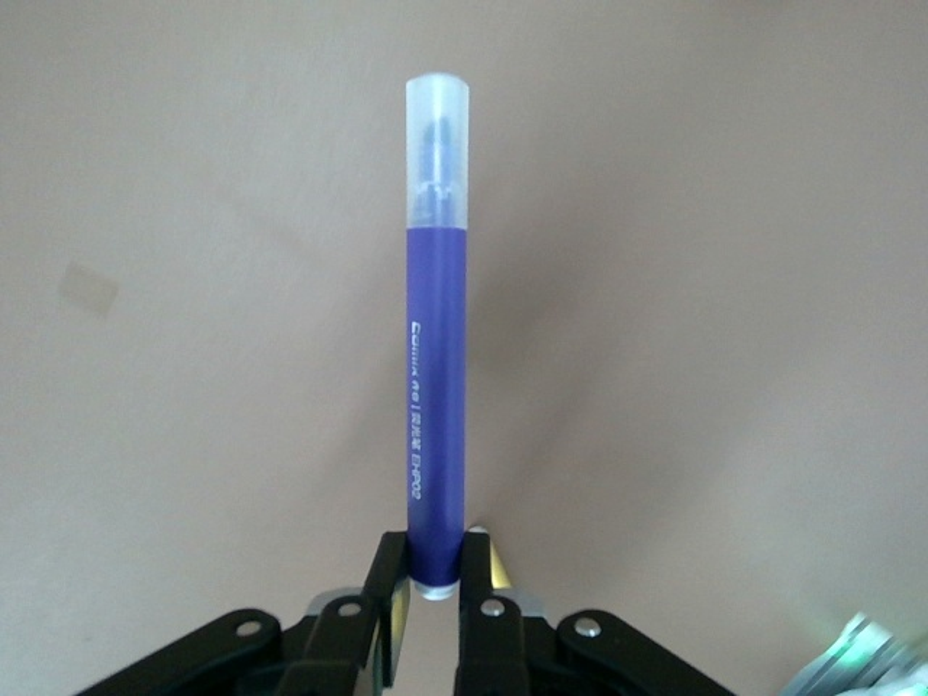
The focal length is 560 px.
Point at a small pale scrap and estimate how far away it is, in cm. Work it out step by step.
Pixel: (84, 289)
Edge pixels: (80, 307), (96, 272)
Apparent span = sqrt((96 - 80)^2 + (307 - 272)^2) = 38 px
True span: about 2.4 cm
Depth = focal length * true span / apparent span = 560 * 2.4 / 38 = 35.4 cm
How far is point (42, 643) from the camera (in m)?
0.397
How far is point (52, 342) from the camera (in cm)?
34.6
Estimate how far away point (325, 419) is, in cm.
38.1
